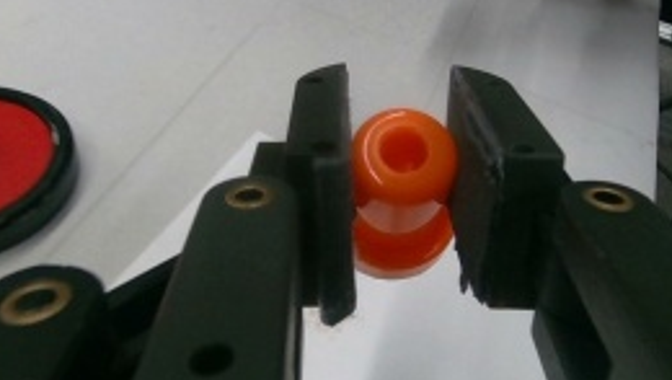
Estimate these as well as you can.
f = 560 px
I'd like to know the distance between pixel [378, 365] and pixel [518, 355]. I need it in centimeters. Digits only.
4.8

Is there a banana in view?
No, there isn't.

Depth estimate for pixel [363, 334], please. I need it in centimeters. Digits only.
18.6

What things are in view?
Black gripper, shiny orange object, red disc with black rim, white paper

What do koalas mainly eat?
Koalas mainly eat eucalyptus leaves.

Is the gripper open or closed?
Closed on an object

